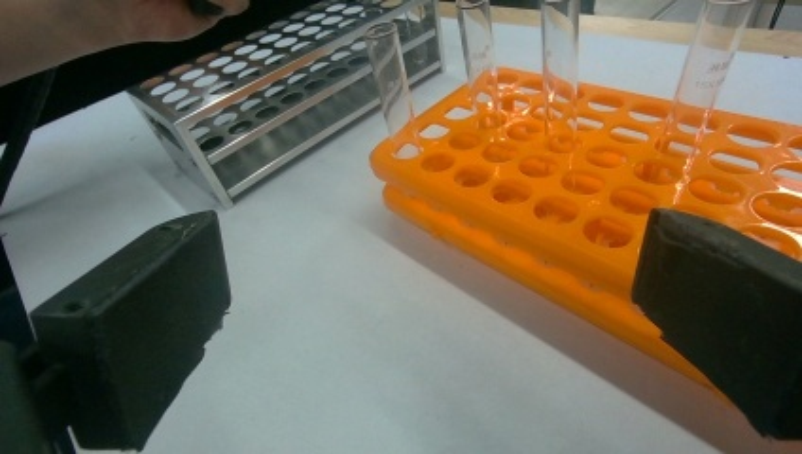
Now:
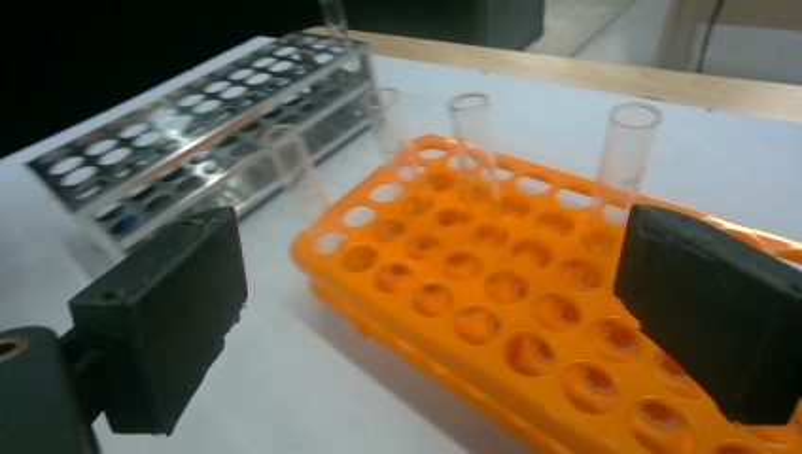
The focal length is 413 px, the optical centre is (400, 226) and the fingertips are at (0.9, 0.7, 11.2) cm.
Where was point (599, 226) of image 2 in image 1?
[673, 135]
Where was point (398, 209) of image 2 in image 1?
[472, 125]
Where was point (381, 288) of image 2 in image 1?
[459, 183]
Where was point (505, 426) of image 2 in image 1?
[578, 308]
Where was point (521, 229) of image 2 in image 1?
[594, 138]
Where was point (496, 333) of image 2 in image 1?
[574, 218]
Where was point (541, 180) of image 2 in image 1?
[614, 101]
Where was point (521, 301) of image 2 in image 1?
[596, 193]
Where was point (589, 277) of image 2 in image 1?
[664, 174]
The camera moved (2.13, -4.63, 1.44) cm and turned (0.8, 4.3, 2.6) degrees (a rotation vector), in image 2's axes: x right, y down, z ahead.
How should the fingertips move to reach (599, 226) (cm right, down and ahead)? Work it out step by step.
Match in image 1: (673, 135)
Lens distortion: small
Corrected for the turn = (673, 135) rotated by (-0.8, -4.3, -2.6) degrees = (626, 134)
Shift in y = 134 - 226 = -92 px
Pixels from centre = 134 - 226 = -92 px
Depth = (focal length · move down - pixels from centre · move ahead) / shift = (413 · (-4.63) - (-92) · 1.44) / (-92) = (-1912.19 - (-132.48)) / (-92) = -1779.71 / (-92) = 19.3 cm
Right of the camera = (x - centre x) · depth / focal length = (599 - 400) · 19.3 / 413 = 9.3 cm
Down from the camera = (y - centre y) · depth / focal length = (226 - 226) · 19.3 / 413 = 0.0 cm
From the fingertips = (right, down, depth) - fingertips = (9.3, 0.0, 19.3) - (0.9, 0.7, 11.2) = (8.4, -0.7, 8.1) cm
Would closing now pinch that exact spot? no
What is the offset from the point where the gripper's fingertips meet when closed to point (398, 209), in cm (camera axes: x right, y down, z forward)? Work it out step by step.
Match in image 1: (472, 125)
Lens distortion: small
Corrected for the turn = (472, 125) rotated by (-0.8, -4.3, -2.6) degrees = (436, 130)
Shift in y = 130 - 209 = -79 px
Pixels from centre = 130 - 226 = -96 px
Depth = (focal length · move down - pixels from centre · move ahead) / shift = (413 · (-4.63) - (-96) · 1.44) / (-79) = (-1912.19 - (-138.24)) / (-79) = -1773.95 / (-79) = 22.5 cm
Right of the camera = (x - centre x) · depth / focal length = (398 - 400) · 22.5 / 413 = -0.1 cm
Down from the camera = (y - centre y) · depth / focal length = (209 - 226) · 22.5 / 413 = -0.9 cm
From the fingertips = (right, down, depth) - fingertips = (-0.1, -0.9, 22.5) - (0.9, 0.7, 11.2) = (-1.0, -1.6, 11.3) cm
Would closing now pinch that exact spot? no
